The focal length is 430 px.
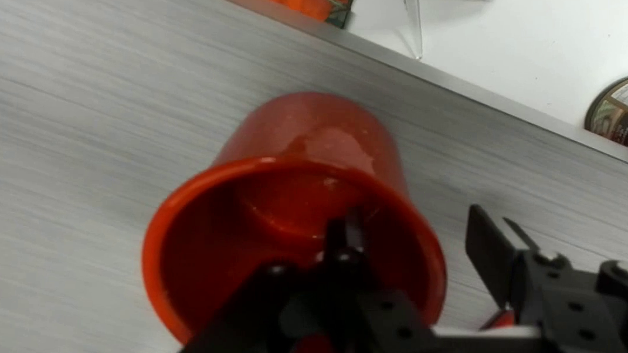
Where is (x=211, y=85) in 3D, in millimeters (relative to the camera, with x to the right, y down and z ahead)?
(-43, -39, 187)

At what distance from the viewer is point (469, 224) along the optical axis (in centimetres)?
16.3

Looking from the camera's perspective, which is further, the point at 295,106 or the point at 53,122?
the point at 53,122

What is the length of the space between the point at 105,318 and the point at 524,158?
0.249 m

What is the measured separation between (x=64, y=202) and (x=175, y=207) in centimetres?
13.3

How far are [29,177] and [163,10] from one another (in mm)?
112

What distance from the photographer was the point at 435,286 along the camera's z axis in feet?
0.420

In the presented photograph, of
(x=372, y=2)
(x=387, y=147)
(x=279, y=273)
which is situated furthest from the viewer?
(x=372, y=2)

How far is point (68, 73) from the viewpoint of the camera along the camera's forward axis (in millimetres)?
190

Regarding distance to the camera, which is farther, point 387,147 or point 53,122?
point 53,122

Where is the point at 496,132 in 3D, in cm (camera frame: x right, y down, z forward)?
(8.0, -1.9, 18.5)

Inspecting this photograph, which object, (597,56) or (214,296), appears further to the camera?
(597,56)

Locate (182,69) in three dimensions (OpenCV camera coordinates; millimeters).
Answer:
(-55, -45, 184)

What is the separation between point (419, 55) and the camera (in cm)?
34.9

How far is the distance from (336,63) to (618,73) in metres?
0.292

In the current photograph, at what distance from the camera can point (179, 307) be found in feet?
0.461

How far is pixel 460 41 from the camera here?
34.1cm

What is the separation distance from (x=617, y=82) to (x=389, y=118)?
0.274 m

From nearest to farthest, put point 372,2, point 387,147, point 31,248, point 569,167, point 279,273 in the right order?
1. point 279,273
2. point 387,147
3. point 569,167
4. point 31,248
5. point 372,2

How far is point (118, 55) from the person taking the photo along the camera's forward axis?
184 millimetres

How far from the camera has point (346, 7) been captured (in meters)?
0.327

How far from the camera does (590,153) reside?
185 mm

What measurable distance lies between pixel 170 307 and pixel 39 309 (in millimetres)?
176
